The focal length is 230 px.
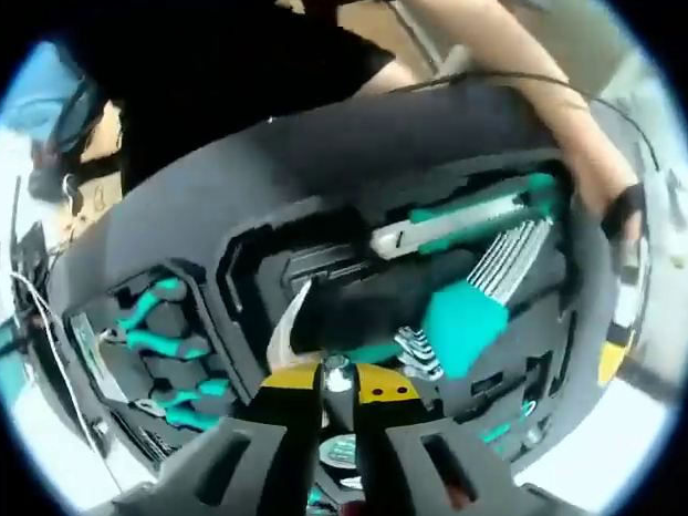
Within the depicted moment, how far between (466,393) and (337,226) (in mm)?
151

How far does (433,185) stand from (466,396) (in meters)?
0.151

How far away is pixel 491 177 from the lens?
0.117m

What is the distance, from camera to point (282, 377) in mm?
90

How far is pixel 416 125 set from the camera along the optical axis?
0.494 feet

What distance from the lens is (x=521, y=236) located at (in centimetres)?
11.4

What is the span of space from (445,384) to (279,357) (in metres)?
0.110

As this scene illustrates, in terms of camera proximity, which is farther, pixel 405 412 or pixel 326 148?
pixel 326 148

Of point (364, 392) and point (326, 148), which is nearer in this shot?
point (364, 392)

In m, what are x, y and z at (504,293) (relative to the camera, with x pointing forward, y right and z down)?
(0.116, 0.097, 0.022)

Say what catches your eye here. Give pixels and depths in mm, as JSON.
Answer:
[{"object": "foam tray", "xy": [354, 279], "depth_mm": 121}]

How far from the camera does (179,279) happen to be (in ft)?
0.395

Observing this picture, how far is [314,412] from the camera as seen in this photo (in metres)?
0.068

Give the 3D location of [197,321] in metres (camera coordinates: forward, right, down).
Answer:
(0.129, -0.097, 0.043)

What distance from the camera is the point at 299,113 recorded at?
0.486ft

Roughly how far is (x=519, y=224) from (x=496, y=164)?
0.131 feet

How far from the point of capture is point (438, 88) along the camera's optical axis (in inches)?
5.88

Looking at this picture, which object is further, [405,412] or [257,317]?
[257,317]
